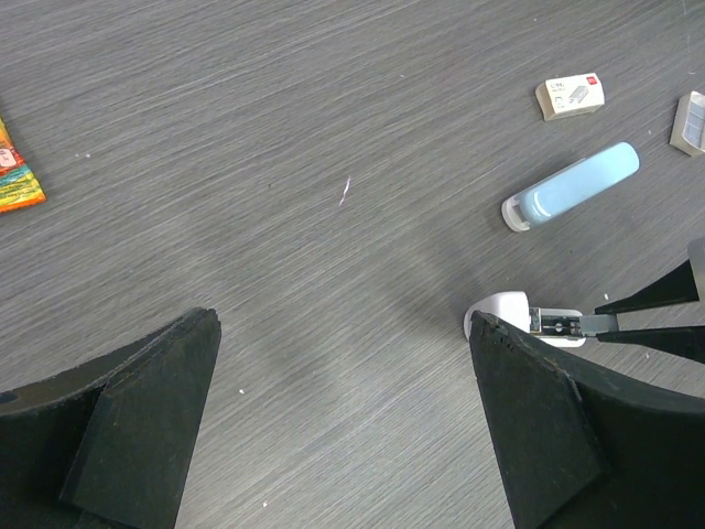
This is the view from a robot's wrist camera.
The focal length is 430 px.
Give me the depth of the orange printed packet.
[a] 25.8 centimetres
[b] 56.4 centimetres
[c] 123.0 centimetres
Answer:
a
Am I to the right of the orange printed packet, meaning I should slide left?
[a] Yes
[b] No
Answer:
a
